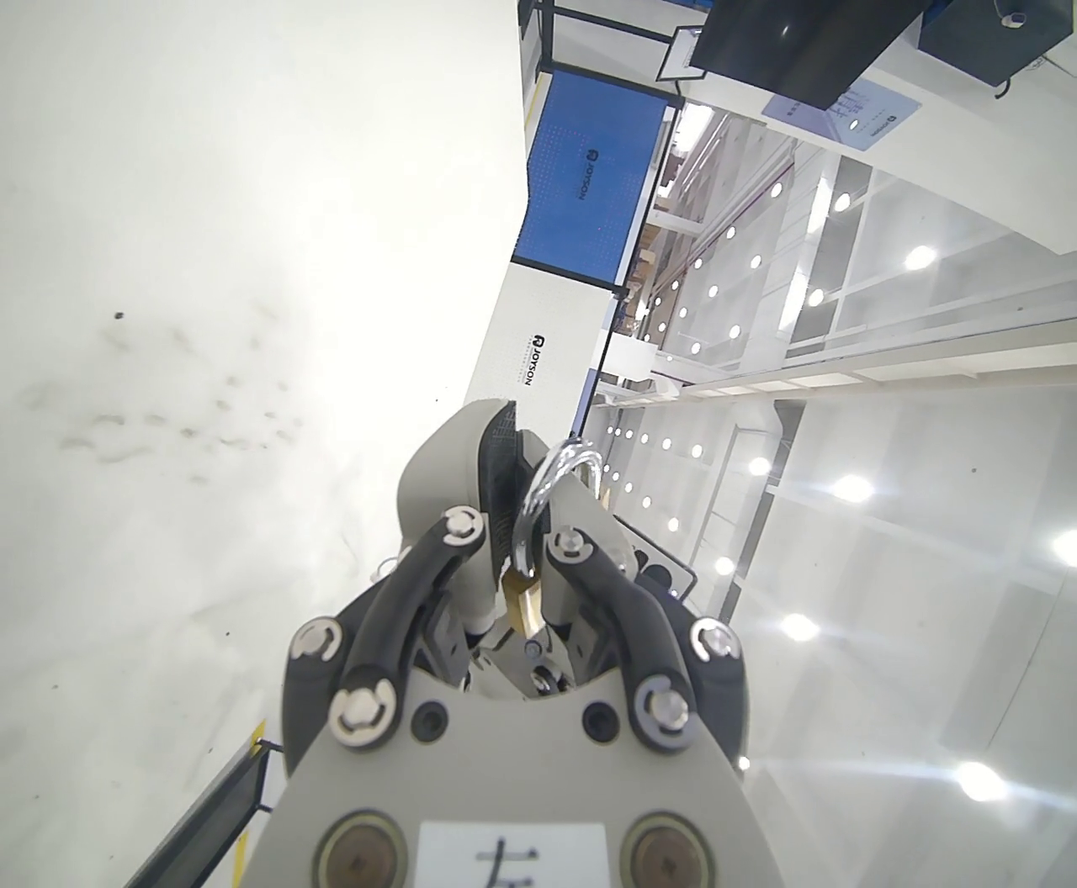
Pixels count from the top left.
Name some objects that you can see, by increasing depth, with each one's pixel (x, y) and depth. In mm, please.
black monitor: [809, 52]; 1771 mm
blue partition panel: [592, 150]; 3020 mm

